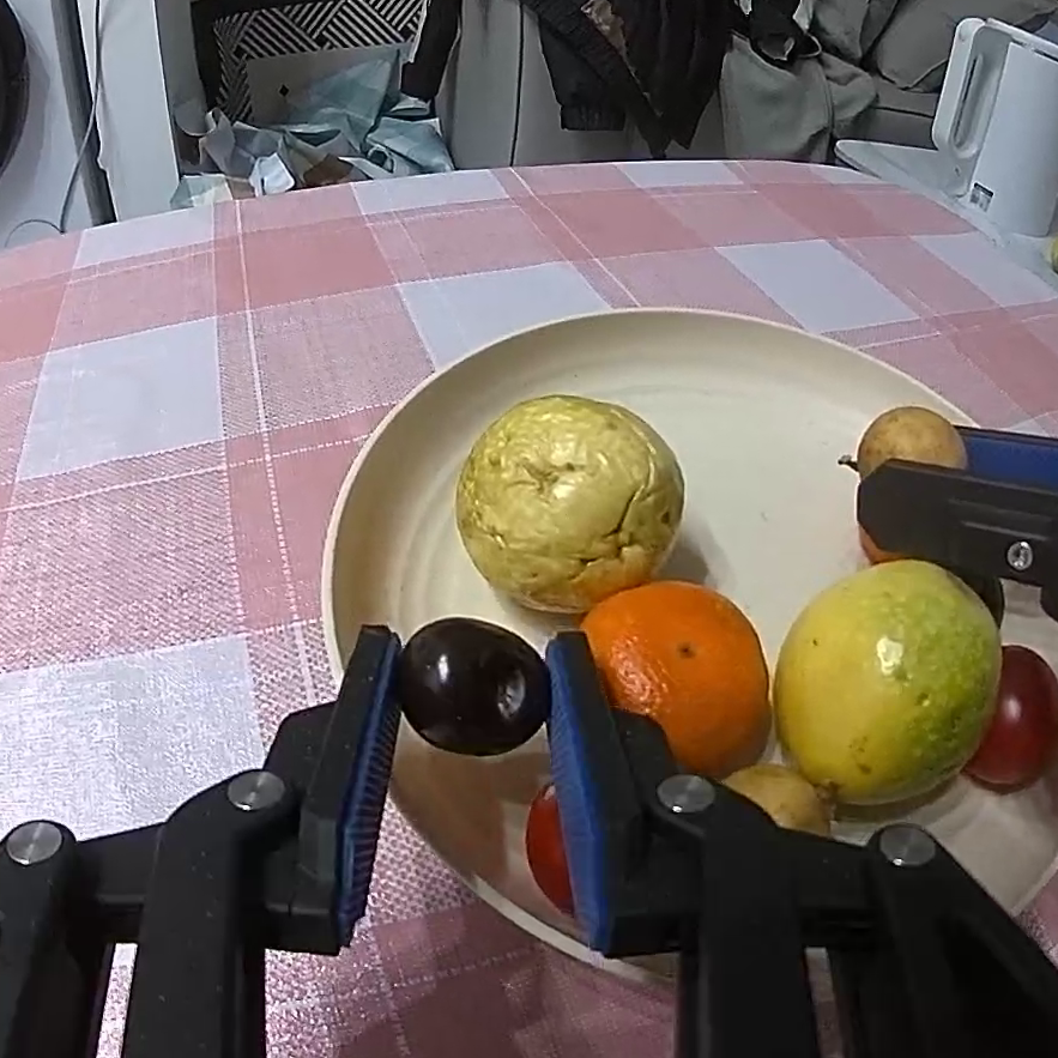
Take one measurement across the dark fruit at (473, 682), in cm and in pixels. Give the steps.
Actual size ≈ 2.5 cm
Opposite edges: (462, 753), (484, 622)
Apparent size = sqrt((484 - 462)^2 + (753 - 622)^2) = 133 px
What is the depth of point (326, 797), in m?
0.078
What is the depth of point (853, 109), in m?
1.180
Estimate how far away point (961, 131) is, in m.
0.742
